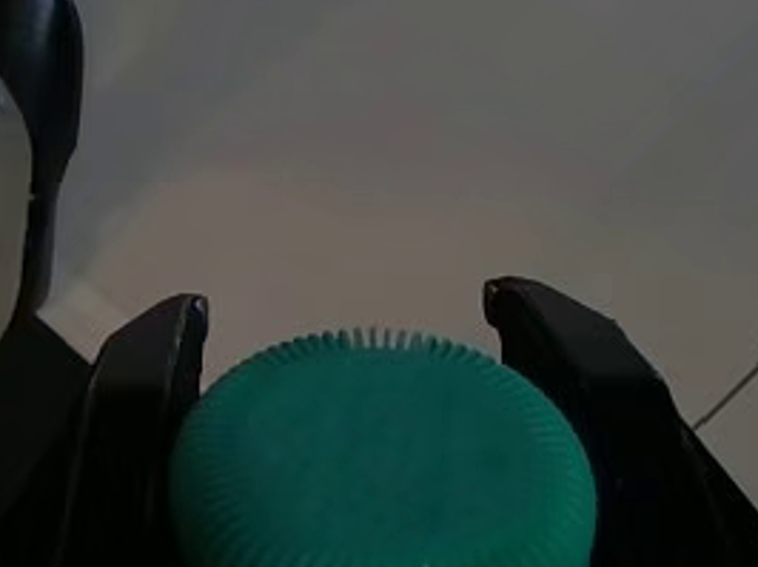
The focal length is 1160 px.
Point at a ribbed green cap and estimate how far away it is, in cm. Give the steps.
Location: (383, 548)
Edges: (180, 554), (591, 554)
Size in pixels = 591 - 180 = 411 px
Physical size ≈ 2.5 cm
Depth = focal length * physical size / size in pixels = 1160 * 2.5 / 411 = 7.1 cm
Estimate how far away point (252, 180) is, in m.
0.62
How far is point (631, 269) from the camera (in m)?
0.63
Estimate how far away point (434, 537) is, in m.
0.07
